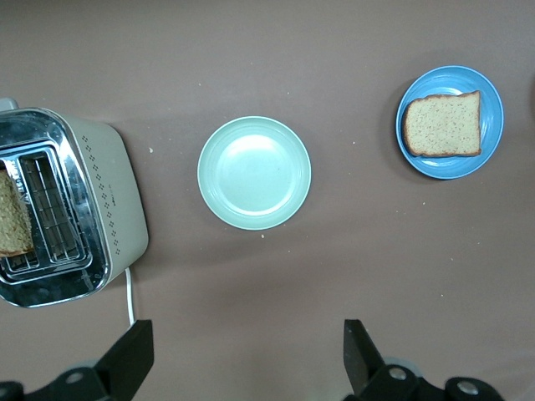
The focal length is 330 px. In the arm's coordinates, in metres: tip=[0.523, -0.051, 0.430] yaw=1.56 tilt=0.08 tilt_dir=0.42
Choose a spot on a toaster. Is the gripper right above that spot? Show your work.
Toaster: at (65, 162)
Spot straight below the gripper: (256, 200)
Error right in the image ≈ -0.231 m
Error up in the image ≈ 0.081 m
Image right, in the arm's axes = (cos(yaw), sin(yaw)) = (cos(1.56), sin(1.56)) = (0.011, 1.000)
Image up, in the arm's axes = (-sin(yaw), cos(yaw)) = (-1.000, 0.011)
Move = error right × image right + error up × image up = -0.231 × (0.011, 1.000) + 0.081 × (-1.000, 0.011) = (-0.084, -0.230) m
New position = tip + move = (0.523, -0.051) + (-0.084, -0.230) = (0.439, -0.281) m
Distance to move = √((-0.084)² + (-0.230)²) = 0.245 m
Lined up (within 0.02 m)? 0.245 ≥ 0.02, so no
